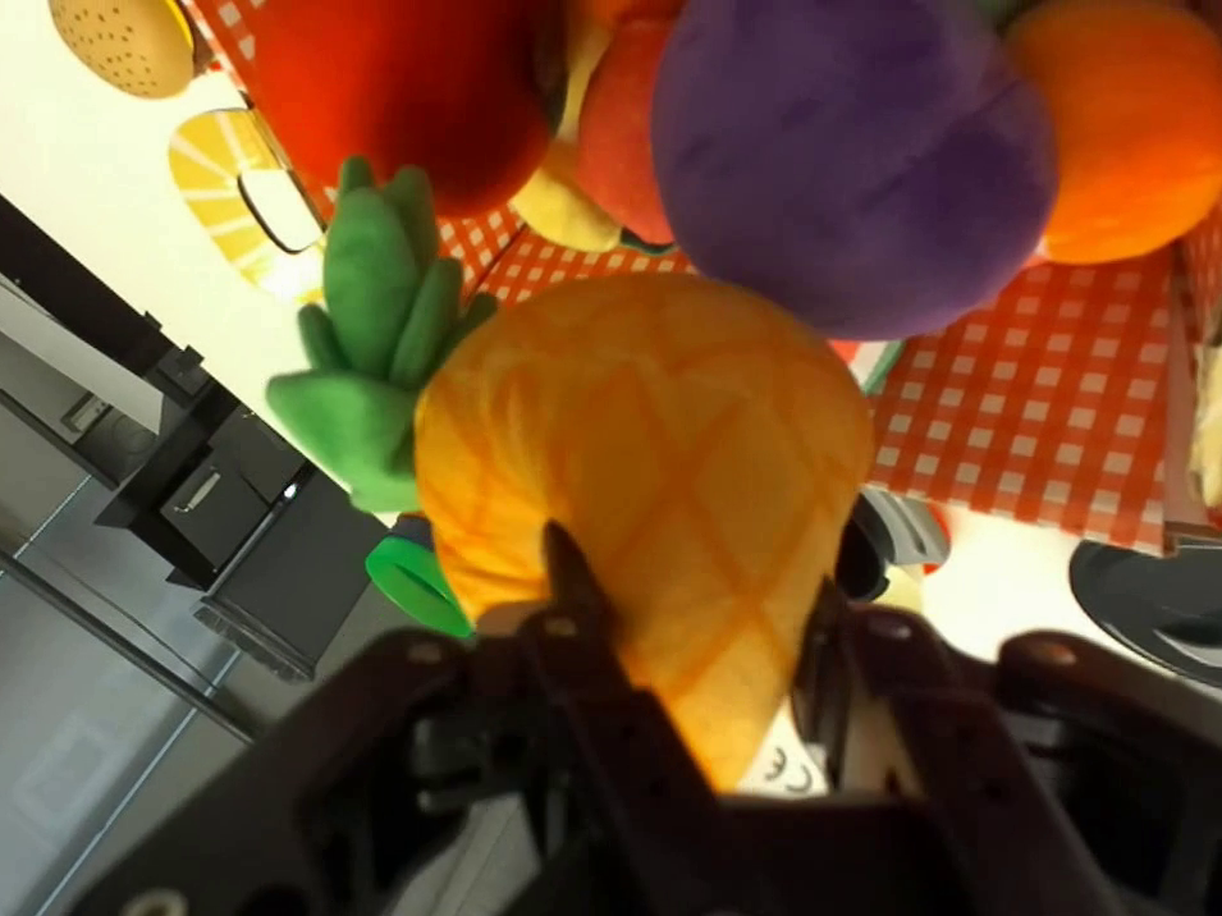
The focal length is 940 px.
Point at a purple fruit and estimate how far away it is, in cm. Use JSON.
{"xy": [846, 168], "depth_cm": 15.1}
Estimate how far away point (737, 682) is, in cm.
13.7
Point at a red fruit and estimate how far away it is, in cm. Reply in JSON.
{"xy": [422, 101], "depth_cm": 20.6}
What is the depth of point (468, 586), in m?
0.17
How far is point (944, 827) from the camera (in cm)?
8.8
